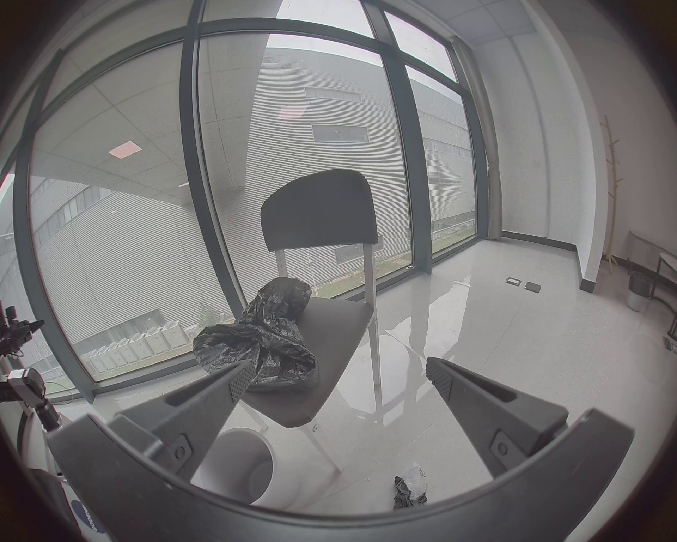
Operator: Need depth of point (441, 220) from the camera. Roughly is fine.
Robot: About 1643 mm.
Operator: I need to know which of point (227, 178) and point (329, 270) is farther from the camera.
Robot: Point (329, 270).
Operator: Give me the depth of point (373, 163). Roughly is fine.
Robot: About 1190 mm.
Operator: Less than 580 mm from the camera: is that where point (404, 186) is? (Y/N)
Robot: N.
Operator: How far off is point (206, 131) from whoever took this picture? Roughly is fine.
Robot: About 672 mm.
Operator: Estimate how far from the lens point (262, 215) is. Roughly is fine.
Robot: About 565 mm.
